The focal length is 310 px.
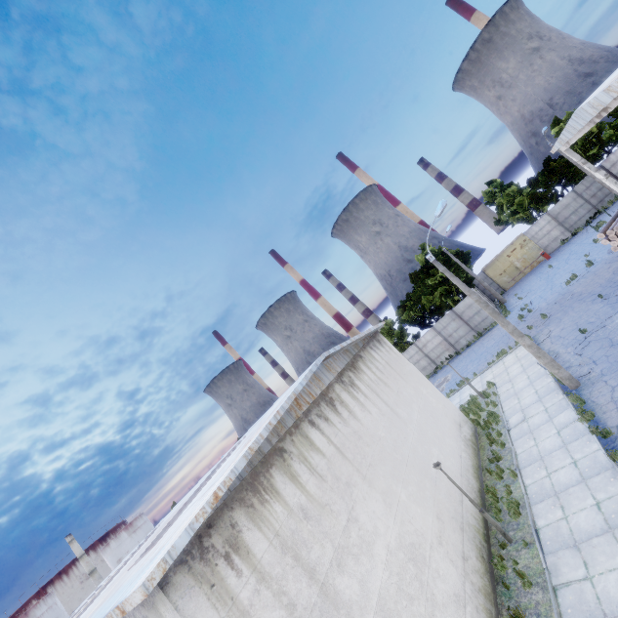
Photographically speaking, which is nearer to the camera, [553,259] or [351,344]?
[351,344]

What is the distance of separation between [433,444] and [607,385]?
7.41 meters

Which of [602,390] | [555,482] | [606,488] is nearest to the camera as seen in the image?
[606,488]

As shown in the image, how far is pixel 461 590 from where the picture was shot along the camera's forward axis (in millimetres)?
8838

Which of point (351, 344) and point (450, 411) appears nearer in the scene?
point (351, 344)

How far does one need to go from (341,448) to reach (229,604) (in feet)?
17.0

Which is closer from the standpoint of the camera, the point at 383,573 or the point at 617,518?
the point at 383,573

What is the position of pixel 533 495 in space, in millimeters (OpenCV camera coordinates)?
(8223, 6835, 11378)

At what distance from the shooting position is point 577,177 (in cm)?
3553

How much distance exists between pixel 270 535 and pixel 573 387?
1493cm

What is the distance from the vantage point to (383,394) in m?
14.2

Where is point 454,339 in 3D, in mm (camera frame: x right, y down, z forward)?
(15697, 3310, 33572)

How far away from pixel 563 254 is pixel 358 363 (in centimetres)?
2999

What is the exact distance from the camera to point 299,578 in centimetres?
646

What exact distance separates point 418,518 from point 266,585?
232 inches

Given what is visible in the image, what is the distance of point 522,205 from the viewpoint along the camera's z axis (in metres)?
41.9

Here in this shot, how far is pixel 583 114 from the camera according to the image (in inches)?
687

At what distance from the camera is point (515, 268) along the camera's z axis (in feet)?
122

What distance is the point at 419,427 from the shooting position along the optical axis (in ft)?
46.2

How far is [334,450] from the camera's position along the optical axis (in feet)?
32.0

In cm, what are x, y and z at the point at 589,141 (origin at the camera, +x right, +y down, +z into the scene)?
(3065, -1829, 3410)

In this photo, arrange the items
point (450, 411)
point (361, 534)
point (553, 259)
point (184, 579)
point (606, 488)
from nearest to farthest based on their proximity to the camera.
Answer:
point (184, 579) → point (361, 534) → point (606, 488) → point (450, 411) → point (553, 259)

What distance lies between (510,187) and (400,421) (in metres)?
43.0
